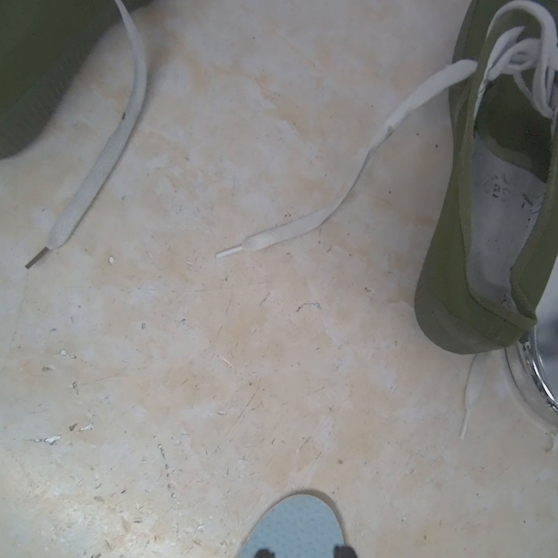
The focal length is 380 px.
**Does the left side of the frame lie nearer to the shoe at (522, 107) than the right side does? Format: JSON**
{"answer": "no"}

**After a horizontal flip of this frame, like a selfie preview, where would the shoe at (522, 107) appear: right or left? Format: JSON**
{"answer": "left"}

